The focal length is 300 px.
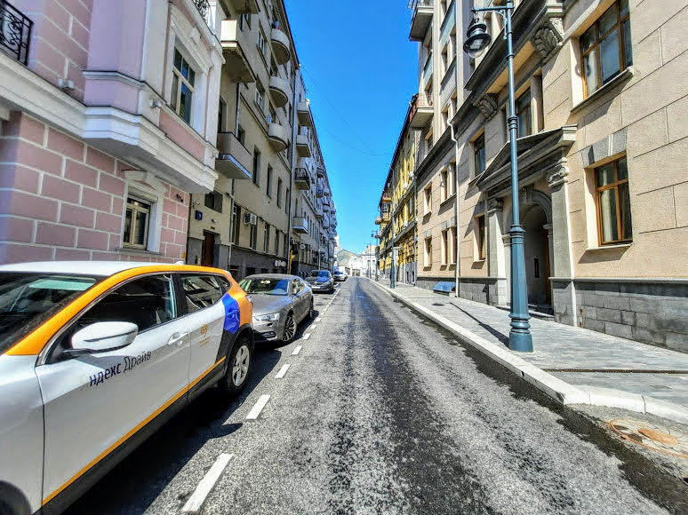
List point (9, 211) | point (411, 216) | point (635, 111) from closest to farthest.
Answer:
1. point (9, 211)
2. point (635, 111)
3. point (411, 216)

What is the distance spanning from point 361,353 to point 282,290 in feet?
8.83

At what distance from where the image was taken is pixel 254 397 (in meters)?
3.77

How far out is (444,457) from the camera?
2.62 metres

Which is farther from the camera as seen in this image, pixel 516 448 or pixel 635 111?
pixel 635 111

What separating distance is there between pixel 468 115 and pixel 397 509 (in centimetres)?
1694

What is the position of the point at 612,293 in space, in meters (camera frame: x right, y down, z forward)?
(6.21, 0.83, 6.91)

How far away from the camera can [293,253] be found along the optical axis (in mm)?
28328

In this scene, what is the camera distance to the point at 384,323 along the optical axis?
9.23m

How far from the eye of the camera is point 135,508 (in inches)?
78.9

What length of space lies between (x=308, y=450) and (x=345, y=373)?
209 cm

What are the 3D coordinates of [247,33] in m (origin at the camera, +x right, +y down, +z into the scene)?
(-4.66, -10.85, 14.41)

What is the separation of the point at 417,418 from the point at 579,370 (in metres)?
3.09

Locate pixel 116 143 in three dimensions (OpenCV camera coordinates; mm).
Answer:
(-4500, -2254, 5887)

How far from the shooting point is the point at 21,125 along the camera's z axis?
15.6ft

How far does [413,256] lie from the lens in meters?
27.0

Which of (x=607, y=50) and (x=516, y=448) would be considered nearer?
(x=516, y=448)

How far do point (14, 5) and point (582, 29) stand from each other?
1257 cm

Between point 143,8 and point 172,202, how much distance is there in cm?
435

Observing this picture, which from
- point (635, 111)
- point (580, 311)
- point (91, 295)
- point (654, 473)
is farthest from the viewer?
point (580, 311)

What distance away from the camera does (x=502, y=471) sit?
8.09ft

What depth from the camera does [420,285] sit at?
23.3m

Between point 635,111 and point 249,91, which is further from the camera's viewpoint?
point 249,91
